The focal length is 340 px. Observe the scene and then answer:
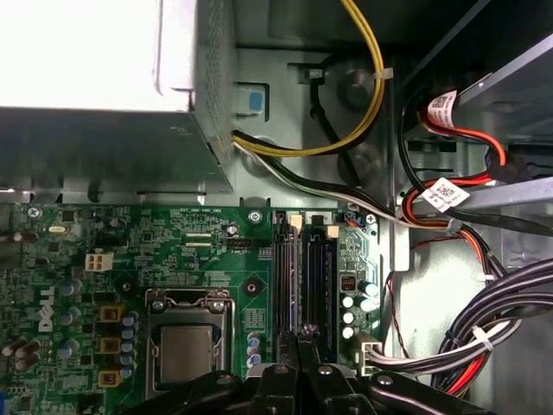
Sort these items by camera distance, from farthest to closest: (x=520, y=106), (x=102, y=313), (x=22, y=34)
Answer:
(x=102, y=313) > (x=520, y=106) > (x=22, y=34)

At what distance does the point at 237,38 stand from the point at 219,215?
0.115 meters

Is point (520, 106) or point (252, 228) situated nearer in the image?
point (520, 106)

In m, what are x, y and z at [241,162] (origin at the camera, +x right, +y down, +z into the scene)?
(-0.022, -0.032, 0.226)

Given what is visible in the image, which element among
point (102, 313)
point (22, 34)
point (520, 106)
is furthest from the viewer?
point (102, 313)

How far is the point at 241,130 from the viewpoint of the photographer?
225 millimetres

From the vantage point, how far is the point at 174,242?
0.687 ft

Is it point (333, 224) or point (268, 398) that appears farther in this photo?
point (333, 224)

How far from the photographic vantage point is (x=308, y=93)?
232mm

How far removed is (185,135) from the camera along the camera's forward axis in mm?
89

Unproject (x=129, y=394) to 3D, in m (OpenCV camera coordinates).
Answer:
(-0.087, 0.108, 0.201)

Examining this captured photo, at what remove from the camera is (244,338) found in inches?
8.20

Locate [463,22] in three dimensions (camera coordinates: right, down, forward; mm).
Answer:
(90, -91, 162)

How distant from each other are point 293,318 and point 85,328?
0.124 metres

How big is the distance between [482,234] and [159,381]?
0.205m

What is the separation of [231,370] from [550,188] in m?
0.180

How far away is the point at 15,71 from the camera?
0.070 m

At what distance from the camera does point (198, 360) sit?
20.0cm

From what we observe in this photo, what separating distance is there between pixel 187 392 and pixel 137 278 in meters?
0.129

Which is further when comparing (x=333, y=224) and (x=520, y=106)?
(x=333, y=224)

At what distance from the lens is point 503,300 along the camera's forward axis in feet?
0.533

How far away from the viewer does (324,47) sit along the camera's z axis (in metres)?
0.228

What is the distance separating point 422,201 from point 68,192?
0.213m
